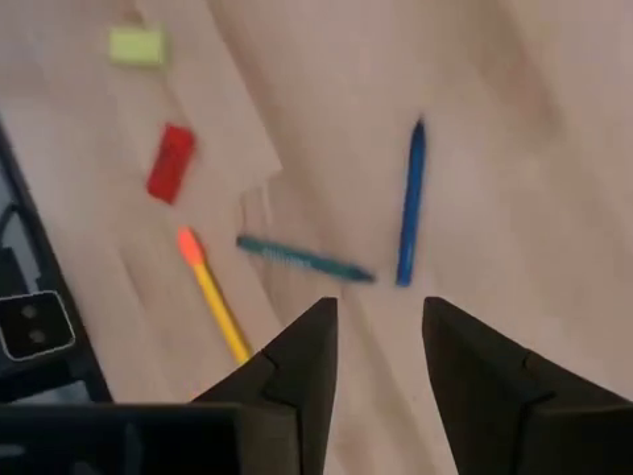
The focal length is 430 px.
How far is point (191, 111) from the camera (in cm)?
27.4
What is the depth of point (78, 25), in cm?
30.3
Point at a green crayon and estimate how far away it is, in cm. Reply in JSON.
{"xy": [303, 259], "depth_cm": 24.8}
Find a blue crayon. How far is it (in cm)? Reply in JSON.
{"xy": [409, 199], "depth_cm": 22.6}
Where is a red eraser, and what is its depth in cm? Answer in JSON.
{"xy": [170, 161], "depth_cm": 27.5}
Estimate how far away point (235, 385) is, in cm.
6.2
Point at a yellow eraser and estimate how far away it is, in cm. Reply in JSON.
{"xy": [137, 48], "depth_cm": 28.1}
